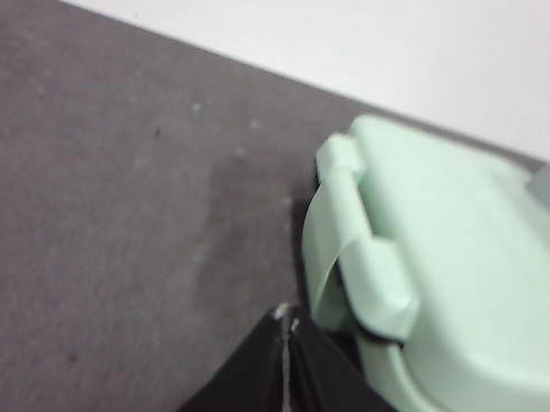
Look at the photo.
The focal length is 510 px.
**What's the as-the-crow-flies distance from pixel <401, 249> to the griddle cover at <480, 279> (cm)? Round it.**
Best guess: 4 cm.

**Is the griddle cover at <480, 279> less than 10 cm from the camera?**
no

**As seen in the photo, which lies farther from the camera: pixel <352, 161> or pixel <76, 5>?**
Farther: pixel <76, 5>

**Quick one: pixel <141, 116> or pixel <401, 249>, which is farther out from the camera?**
Pixel <141, 116> is further away.

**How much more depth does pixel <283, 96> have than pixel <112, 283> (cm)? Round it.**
The gap is 35 cm.

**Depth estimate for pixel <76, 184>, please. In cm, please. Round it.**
It's about 35 cm away.

